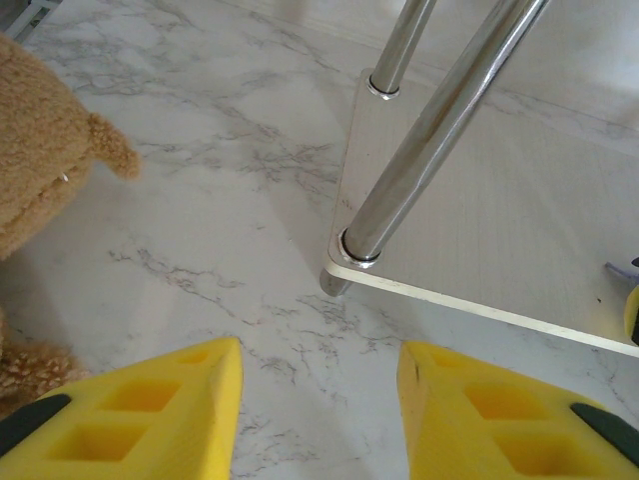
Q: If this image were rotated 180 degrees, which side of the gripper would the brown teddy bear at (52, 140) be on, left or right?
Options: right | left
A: right
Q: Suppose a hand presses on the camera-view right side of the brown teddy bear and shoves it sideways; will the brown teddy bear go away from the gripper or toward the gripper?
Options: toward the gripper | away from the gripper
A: away from the gripper
